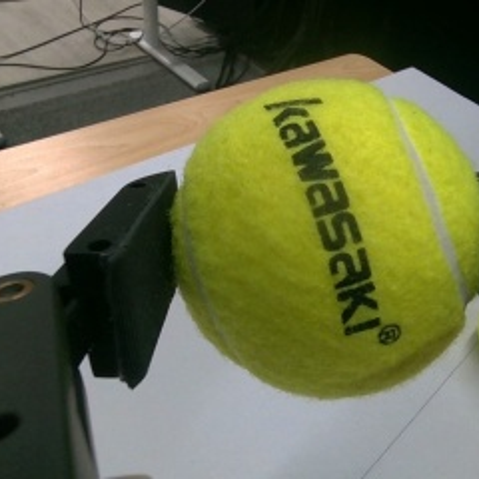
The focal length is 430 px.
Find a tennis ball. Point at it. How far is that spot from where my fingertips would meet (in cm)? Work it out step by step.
Where the fingertips would meet: at (314, 220), depth ≈ 10.8 cm
Tennis ball: at (328, 214), depth ≈ 6.0 cm
Forward = object depth - fingertip depth = 6.0 - 10.8 = -4.8 cm
Right of the fingertips ≈ 0.0 cm
Down from the fingertips ≈ 0.1 cm
Straight-line distance = √(forward² + right² + down²) = √((-4.8)² + 0.0² + 0.1²) = 4.8 cm
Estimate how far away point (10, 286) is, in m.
0.071
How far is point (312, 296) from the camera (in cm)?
6.0
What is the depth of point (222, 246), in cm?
6.4
